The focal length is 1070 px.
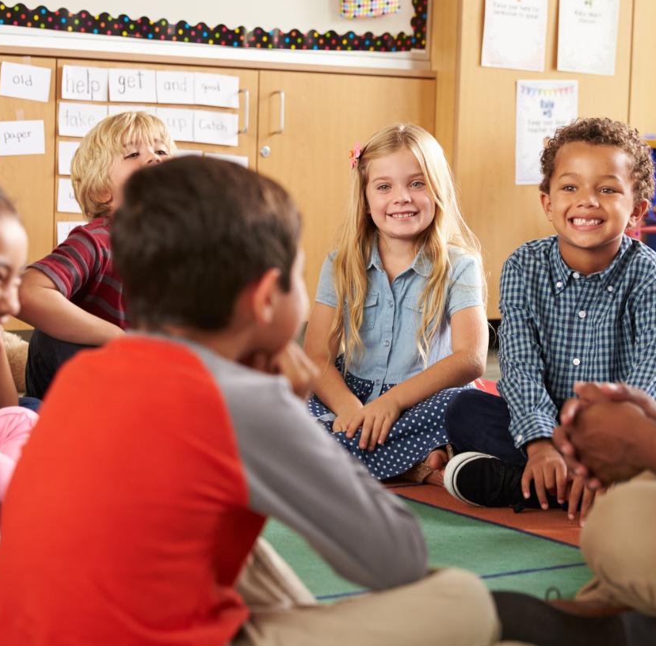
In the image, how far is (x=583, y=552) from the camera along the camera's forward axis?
47.6 inches

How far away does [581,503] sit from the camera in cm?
179

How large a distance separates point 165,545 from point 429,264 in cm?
141

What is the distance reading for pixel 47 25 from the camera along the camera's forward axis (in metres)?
3.13

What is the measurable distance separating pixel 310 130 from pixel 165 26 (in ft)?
1.82

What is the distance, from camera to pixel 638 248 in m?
1.91

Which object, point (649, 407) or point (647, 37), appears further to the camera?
point (647, 37)

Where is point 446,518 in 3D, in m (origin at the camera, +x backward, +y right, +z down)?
(-1.76, 0.19, 0.32)

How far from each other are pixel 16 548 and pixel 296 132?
2.72m

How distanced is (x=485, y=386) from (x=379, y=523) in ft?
5.56

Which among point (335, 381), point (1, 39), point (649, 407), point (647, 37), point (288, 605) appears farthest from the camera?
point (647, 37)

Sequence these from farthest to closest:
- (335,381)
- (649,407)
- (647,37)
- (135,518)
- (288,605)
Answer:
(647,37), (335,381), (649,407), (288,605), (135,518)

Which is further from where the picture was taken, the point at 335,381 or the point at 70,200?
the point at 70,200

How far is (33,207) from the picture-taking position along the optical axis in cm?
314

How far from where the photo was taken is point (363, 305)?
2190 millimetres

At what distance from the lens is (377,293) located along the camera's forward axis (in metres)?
2.19

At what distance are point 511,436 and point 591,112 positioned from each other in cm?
219

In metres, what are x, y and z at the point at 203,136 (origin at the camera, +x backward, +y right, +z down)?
(-3.31, -0.38, -0.58)

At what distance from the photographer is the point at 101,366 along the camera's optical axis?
2.78ft

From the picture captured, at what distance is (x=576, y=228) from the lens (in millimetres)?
1877

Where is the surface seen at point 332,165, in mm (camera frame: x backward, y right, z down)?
(-3500, 14, -516)

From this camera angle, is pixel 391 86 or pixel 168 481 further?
pixel 391 86

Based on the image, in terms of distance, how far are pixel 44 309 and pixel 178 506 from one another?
1.21 m
